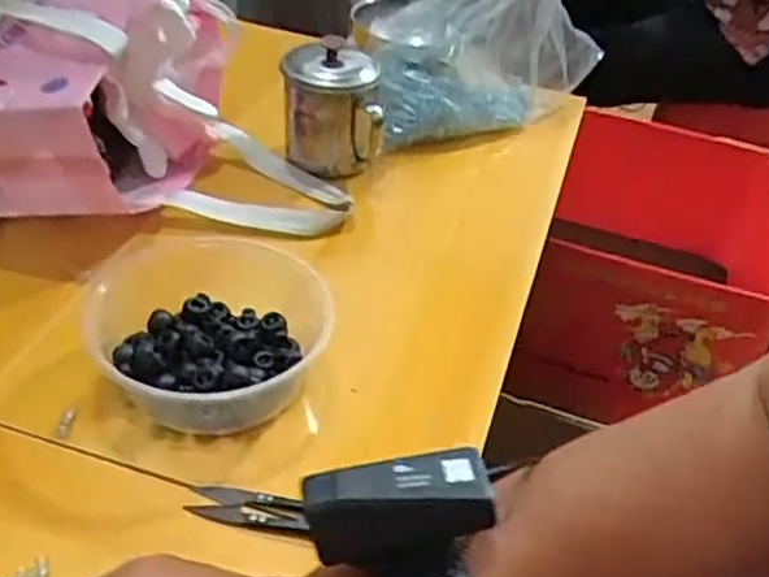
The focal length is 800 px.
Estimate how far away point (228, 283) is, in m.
0.466
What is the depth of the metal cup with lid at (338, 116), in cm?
67.2
